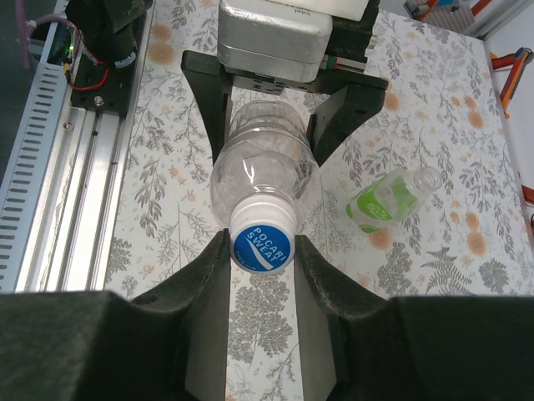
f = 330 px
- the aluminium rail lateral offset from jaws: Left 27 cm
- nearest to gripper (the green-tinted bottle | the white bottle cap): The white bottle cap
